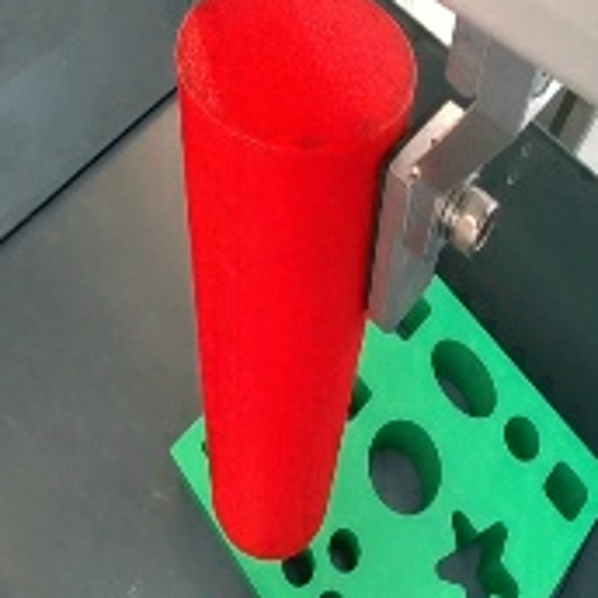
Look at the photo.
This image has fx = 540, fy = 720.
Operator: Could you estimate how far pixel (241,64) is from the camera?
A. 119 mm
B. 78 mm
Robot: A
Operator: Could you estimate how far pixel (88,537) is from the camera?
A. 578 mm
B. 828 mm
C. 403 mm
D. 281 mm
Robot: C
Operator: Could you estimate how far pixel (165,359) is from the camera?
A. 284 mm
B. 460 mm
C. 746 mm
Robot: B
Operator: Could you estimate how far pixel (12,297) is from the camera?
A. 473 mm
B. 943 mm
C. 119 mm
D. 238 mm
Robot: A
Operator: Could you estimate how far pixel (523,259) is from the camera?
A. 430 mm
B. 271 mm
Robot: A
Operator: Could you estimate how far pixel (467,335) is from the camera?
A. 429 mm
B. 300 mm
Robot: A
